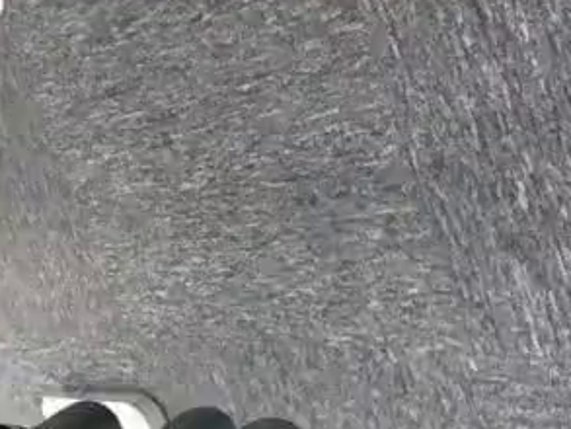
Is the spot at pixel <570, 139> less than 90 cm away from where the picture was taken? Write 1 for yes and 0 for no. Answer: 1
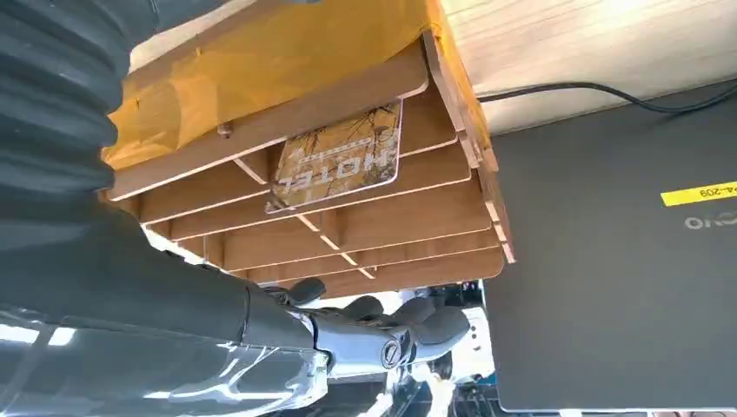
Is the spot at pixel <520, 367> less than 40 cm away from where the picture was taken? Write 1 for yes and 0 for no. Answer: 1
